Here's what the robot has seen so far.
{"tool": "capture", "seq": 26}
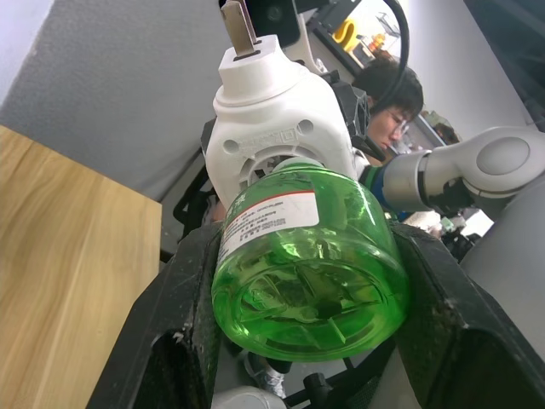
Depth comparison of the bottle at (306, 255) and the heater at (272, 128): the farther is the heater.
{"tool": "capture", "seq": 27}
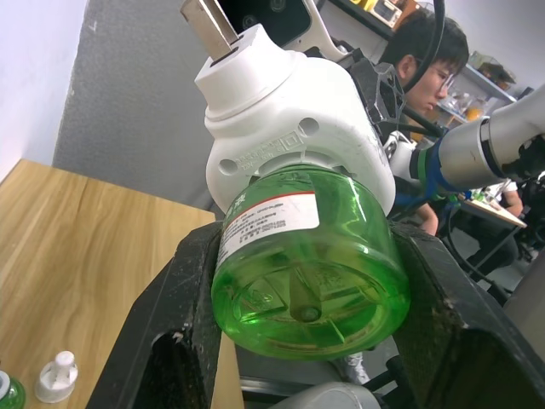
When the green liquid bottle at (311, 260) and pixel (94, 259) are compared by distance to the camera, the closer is the green liquid bottle at (311, 260).
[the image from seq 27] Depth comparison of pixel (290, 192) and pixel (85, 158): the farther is pixel (85, 158).
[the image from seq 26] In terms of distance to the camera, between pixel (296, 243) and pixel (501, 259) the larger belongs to pixel (501, 259).
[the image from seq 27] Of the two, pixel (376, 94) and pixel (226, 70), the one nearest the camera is pixel (226, 70).
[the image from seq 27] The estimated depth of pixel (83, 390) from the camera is 27.3 cm.
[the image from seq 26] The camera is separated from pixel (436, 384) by 6.5 cm.
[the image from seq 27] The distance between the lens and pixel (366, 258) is 6.4 cm.
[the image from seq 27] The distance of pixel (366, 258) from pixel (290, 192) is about 2.1 cm.
